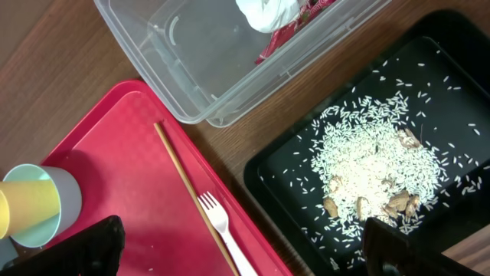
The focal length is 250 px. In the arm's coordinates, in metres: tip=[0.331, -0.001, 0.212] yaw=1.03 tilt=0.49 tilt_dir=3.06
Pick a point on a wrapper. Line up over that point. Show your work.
Wrapper: at (279, 16)
Going straight down, the gripper lands at: (283, 166)
Error right in the picture ≈ -0.002 m
Error up in the picture ≈ 0.169 m
Picture right, in the arm's axes = (cos(yaw), sin(yaw)) = (cos(1.03), sin(1.03)) = (0.515, 0.857)
Picture up, in the arm's axes = (-sin(yaw), cos(yaw)) = (-0.857, 0.515)
Move = error right × picture right + error up × picture up = -0.002 × (0.515, 0.857) + 0.169 × (-0.857, 0.515) = (-0.146, 0.085) m
Goal = tip + move = (0.331, -0.001) + (-0.146, 0.085) = (0.185, 0.084) m
Length of the move = √((-0.146)² + 0.085²) = 0.169 m
Lined up before moving (within 0.02 m)? 0.169 ≥ 0.02, so no
